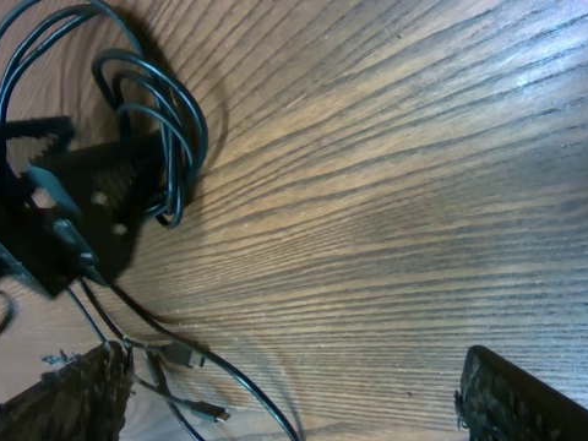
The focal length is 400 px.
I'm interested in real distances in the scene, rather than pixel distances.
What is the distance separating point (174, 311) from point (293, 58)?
20.6cm

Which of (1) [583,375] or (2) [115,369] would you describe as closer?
(2) [115,369]

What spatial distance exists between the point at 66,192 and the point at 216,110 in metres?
0.082

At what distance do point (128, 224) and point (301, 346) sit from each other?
114mm

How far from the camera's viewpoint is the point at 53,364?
0.539 meters

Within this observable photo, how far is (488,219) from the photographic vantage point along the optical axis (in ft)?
0.461

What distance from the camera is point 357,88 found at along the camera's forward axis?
6.18 inches

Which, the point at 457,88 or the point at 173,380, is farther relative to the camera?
the point at 173,380

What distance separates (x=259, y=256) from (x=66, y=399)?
0.150m

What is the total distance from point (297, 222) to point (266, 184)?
0.025m

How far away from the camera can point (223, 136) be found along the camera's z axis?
0.693 feet

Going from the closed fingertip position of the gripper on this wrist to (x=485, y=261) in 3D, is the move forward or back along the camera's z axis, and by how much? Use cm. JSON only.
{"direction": "forward", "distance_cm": 5.0}

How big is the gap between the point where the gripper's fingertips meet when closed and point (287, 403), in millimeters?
169

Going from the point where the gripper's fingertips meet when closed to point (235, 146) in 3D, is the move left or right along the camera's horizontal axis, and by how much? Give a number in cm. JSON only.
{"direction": "left", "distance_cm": 3.2}

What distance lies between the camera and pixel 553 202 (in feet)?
0.415

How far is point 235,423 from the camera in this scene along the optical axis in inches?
11.38

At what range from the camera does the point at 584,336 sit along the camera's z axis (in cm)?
13.2

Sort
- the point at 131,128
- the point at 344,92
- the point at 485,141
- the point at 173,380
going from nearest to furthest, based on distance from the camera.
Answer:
the point at 485,141 < the point at 344,92 < the point at 131,128 < the point at 173,380

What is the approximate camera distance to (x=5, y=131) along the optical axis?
24.7 cm

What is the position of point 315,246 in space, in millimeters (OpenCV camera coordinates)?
(11, 13, 194)

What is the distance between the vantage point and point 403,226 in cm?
16.2

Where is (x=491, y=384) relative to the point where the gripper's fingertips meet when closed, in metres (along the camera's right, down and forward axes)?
(0.039, 0.000, -0.013)

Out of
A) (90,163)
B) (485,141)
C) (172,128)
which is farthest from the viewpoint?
(172,128)

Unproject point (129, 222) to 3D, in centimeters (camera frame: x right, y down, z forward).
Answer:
(-8.6, 0.1, 21.1)

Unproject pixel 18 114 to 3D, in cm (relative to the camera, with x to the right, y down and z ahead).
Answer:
(-25.5, -9.8, 37.1)

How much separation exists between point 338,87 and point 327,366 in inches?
5.60

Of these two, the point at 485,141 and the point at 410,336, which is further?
the point at 410,336
